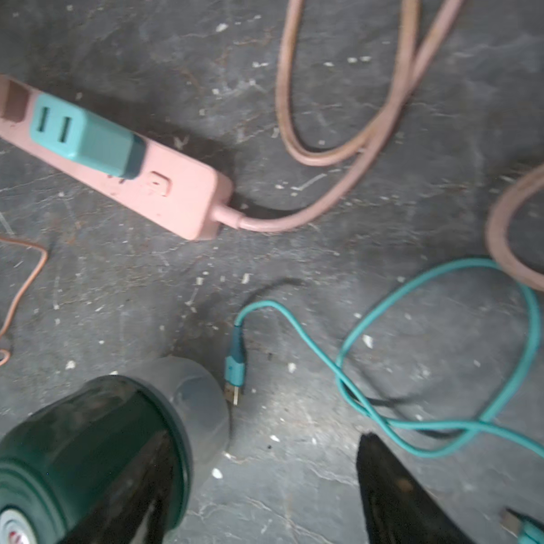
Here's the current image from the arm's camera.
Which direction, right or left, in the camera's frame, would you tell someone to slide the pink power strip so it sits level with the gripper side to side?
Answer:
right
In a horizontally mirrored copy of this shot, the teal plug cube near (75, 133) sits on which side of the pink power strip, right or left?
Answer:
right
